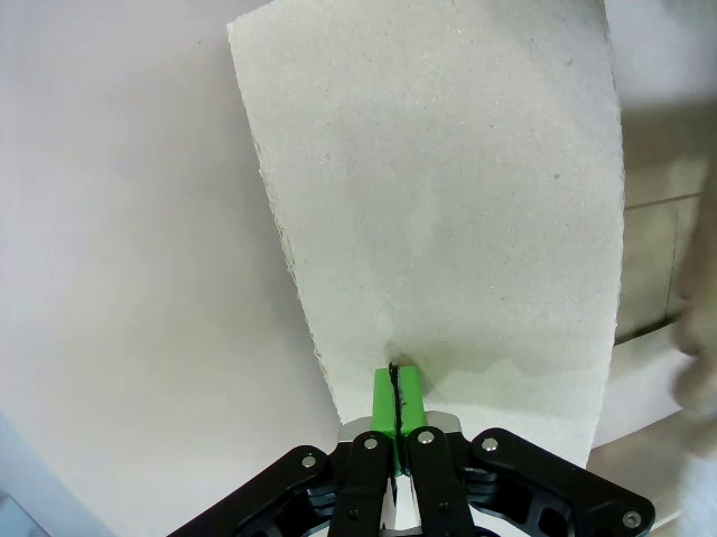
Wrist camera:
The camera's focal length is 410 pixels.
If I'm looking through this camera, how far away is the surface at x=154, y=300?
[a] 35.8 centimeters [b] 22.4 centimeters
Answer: b
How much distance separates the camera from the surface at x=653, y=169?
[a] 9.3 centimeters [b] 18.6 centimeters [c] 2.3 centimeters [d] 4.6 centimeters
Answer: b
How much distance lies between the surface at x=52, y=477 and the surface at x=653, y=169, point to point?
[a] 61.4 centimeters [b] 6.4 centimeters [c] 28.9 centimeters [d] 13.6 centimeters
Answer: a
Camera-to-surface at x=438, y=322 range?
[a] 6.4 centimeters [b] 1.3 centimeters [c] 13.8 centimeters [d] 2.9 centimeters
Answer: c
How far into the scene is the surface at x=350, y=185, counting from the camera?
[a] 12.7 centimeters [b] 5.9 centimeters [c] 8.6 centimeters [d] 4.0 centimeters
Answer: a
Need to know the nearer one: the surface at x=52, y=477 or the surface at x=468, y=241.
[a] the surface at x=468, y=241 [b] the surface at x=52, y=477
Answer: a
